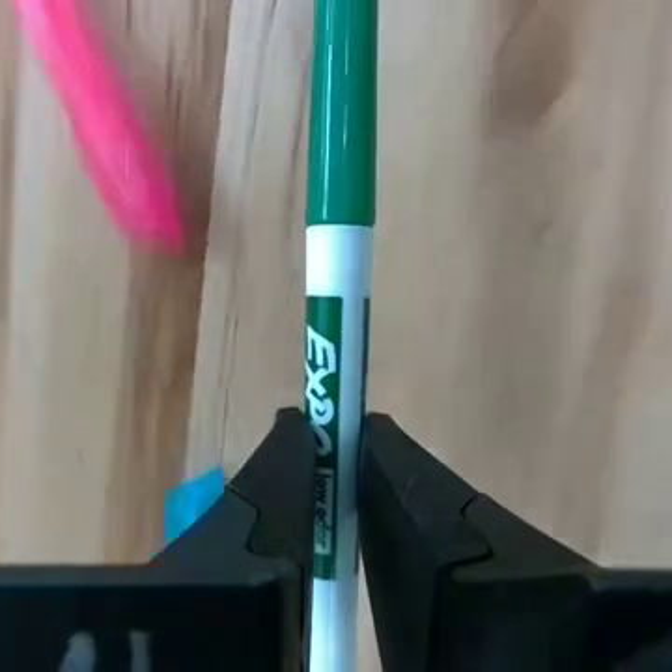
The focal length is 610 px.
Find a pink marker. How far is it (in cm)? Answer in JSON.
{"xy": [124, 167], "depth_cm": 12.3}
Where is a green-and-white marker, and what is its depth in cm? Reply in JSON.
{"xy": [340, 232], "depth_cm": 8.9}
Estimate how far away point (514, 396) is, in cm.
13.5
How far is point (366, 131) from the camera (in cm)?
8.9
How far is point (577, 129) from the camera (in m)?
0.13
